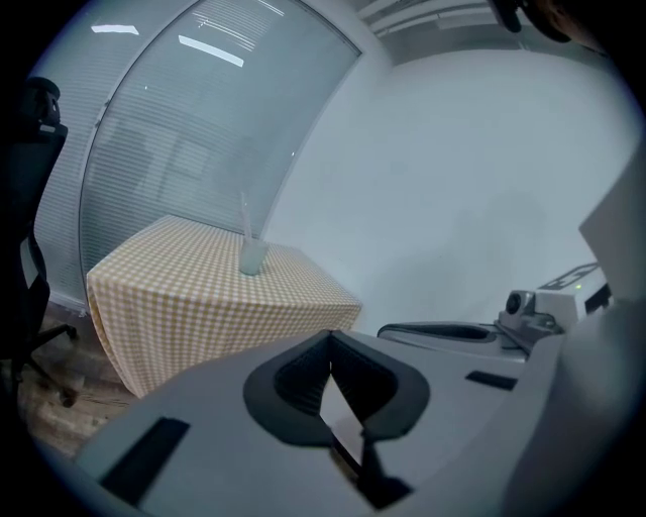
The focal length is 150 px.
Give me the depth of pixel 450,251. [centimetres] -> Around 41.5cm.
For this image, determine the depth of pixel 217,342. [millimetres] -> Around 300mm.
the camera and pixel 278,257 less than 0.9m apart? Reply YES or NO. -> YES.
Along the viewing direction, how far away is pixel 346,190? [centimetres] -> Around 77.7cm.
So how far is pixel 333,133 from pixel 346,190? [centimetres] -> Around 45.6cm.
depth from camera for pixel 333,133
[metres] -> Around 0.835m.
